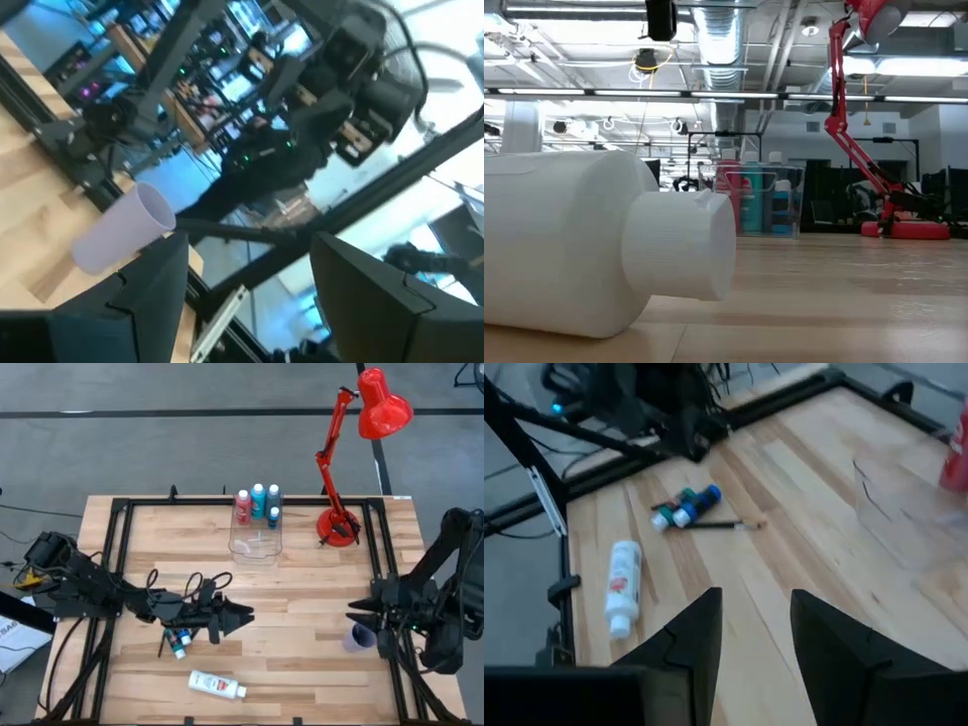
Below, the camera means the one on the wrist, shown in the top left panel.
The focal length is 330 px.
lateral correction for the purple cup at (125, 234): left
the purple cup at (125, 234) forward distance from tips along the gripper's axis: 27.4cm
